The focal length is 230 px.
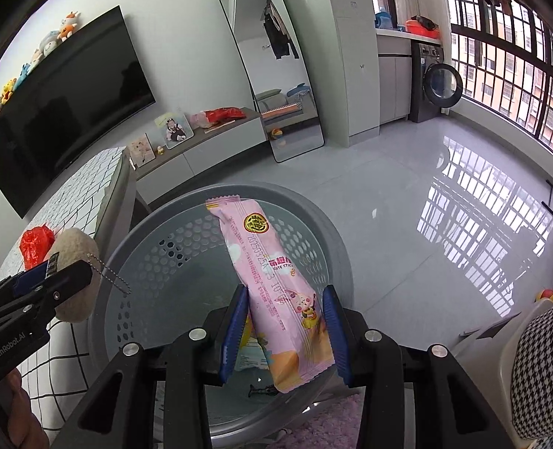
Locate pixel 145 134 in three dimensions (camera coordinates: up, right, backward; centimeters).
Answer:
(60.6, -85.9, -122.0)

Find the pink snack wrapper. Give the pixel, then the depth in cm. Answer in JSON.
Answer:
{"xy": [273, 280], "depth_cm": 11.1}

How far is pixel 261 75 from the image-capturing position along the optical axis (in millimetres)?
1224

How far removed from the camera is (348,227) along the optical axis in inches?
41.55

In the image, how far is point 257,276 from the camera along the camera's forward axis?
11.4cm

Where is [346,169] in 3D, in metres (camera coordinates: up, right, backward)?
(0.356, 0.441, -1.374)

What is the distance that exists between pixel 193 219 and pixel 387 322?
77.3 cm

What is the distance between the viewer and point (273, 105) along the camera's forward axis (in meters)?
1.371

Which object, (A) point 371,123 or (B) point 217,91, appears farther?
(A) point 371,123

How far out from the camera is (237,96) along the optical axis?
54.53 inches

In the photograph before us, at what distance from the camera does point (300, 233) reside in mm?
225

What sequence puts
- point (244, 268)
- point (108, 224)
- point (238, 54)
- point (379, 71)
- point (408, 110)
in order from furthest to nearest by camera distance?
point (408, 110), point (379, 71), point (238, 54), point (108, 224), point (244, 268)

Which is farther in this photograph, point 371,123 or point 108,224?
point 371,123

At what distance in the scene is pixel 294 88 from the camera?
4.436ft

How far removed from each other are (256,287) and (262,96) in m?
1.481

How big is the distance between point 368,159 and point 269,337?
153.5cm

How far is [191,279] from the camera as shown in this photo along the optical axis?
31.4 centimetres

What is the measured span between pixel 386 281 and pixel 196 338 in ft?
3.003

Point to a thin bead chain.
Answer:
[116, 280]
